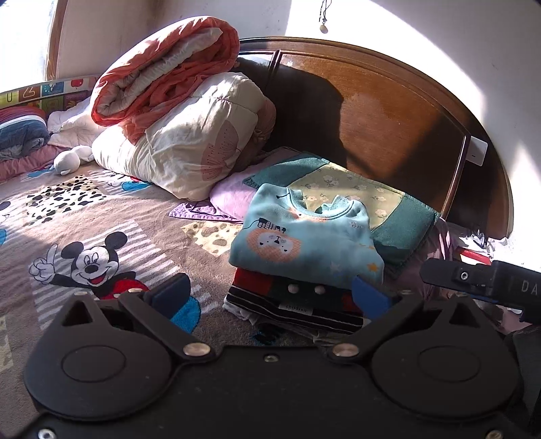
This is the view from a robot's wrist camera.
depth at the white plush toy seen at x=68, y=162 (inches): 28.7
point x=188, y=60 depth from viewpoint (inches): 27.2
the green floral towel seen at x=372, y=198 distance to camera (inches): 24.0
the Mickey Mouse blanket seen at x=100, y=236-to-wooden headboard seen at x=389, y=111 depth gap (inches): 7.7
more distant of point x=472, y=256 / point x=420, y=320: point x=472, y=256
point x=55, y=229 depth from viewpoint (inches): 18.0
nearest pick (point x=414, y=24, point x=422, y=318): point x=422, y=318
